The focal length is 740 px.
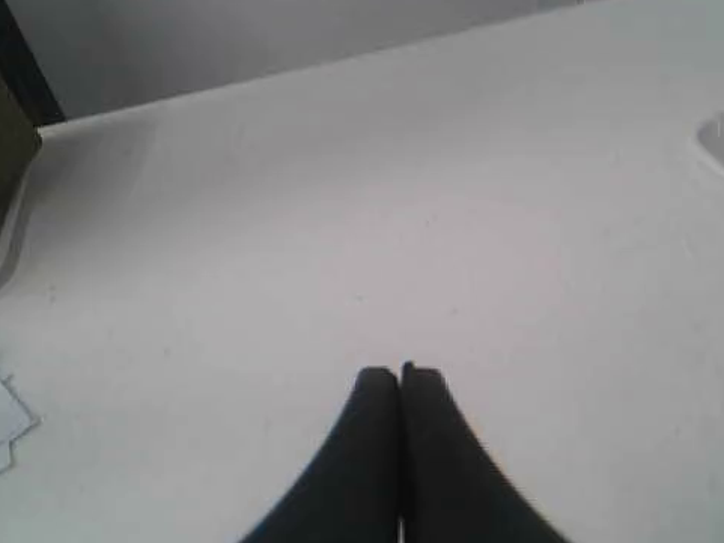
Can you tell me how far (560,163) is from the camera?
466 mm

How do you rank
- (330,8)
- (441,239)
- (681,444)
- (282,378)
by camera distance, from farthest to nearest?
(330,8)
(441,239)
(282,378)
(681,444)

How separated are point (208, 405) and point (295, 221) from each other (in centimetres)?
15.5

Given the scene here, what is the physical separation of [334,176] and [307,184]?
20 millimetres

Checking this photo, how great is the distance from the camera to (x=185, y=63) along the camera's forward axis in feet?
3.475

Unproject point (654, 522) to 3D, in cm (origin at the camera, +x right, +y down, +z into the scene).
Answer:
(10.3, 8.8, 26.6)

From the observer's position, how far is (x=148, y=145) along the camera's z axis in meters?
0.621

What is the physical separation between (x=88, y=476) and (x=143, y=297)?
0.429ft

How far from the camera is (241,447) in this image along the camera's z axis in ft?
1.108

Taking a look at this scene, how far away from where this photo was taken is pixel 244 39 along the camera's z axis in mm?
1037

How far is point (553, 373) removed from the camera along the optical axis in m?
0.331

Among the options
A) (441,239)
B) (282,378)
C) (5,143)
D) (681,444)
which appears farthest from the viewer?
(5,143)

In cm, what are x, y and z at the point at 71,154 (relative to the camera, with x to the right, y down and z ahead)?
(-24.6, -10.0, 63.8)

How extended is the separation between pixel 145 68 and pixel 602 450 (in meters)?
0.942

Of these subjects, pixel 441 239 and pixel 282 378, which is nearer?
pixel 282 378

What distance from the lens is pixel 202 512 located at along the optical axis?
315mm

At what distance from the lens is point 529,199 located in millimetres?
443

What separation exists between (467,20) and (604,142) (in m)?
0.608

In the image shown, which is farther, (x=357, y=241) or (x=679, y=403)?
(x=357, y=241)

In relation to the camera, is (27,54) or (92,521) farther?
(27,54)

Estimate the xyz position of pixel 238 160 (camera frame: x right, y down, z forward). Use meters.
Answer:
(-0.095, -0.086, 0.569)

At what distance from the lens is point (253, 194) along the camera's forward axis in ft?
1.715

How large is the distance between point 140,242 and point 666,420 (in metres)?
0.347
